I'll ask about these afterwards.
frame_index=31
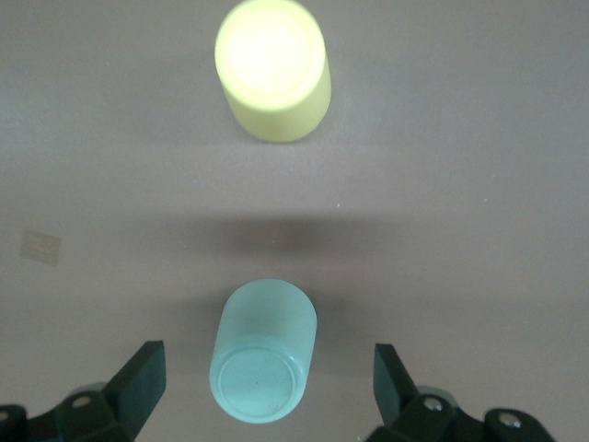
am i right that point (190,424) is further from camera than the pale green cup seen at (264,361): Yes
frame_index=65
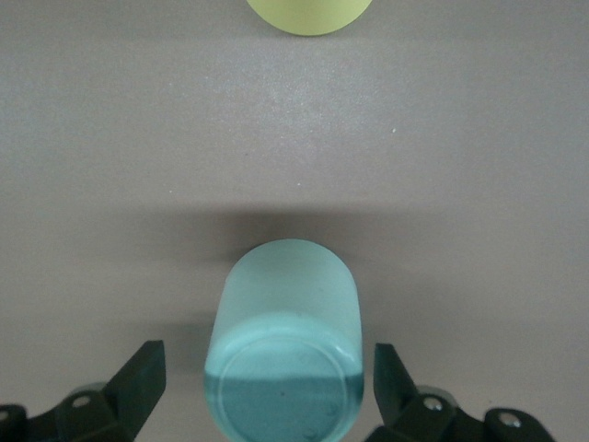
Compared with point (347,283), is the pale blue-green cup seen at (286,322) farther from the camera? No
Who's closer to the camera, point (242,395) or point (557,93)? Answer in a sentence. Comparing point (242,395) and point (557,93), the smaller distance from the camera belongs to point (242,395).
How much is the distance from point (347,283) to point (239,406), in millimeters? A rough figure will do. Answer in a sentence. The actual distance between point (347,283) and point (239,406) is close to 80 millimeters.
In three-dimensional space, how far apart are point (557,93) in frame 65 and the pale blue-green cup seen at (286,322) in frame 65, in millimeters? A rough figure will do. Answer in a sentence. The distance of point (557,93) in frame 65 from the pale blue-green cup seen at (286,322) in frame 65 is about 183 millimeters.
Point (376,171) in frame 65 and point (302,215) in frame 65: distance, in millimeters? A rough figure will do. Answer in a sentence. The real-world distance between point (376,171) in frame 65 and point (302,215) in frame 65 is approximately 46 millimeters.
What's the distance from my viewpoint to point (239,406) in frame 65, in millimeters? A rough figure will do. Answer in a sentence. The distance between the lens and point (239,406) in frame 65 is 120 millimeters.
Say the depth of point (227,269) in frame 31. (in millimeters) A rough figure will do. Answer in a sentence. As far as I can tell, point (227,269) in frame 31 is 280 millimeters from the camera.
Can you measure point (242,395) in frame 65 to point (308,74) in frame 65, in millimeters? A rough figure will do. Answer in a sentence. Between point (242,395) in frame 65 and point (308,74) in frame 65, the distance is 151 millimeters.
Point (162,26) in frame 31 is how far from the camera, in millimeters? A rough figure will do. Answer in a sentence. Measured from the camera, point (162,26) in frame 31 is 256 millimeters away.
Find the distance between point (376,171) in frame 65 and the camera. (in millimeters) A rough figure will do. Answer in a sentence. The camera is separated from point (376,171) in frame 65 by 190 millimeters.
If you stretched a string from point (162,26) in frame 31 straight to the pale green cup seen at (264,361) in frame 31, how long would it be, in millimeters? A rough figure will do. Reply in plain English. Straight-line distance, point (162,26) in frame 31 to the pale green cup seen at (264,361) in frame 31: 241 millimeters.
